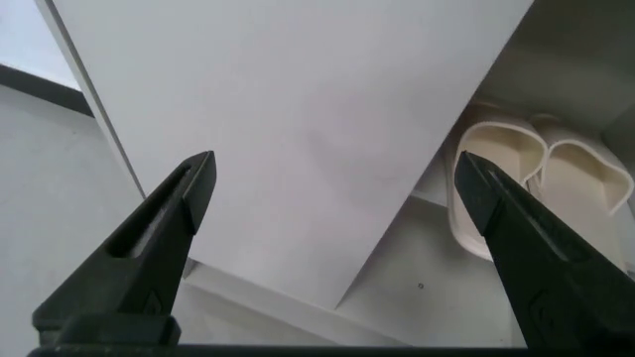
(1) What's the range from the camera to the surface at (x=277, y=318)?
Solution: ~62.1 cm
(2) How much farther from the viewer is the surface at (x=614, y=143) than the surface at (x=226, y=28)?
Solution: ~23.8 cm
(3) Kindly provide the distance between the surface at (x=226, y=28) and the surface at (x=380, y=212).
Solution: ~19.6 cm
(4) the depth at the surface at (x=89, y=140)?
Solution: ~82.9 cm
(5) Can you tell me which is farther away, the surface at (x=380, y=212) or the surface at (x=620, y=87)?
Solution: the surface at (x=620, y=87)
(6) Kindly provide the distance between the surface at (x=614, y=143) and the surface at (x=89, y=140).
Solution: ~105.9 cm
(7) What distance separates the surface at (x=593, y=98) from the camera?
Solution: ~45.4 cm
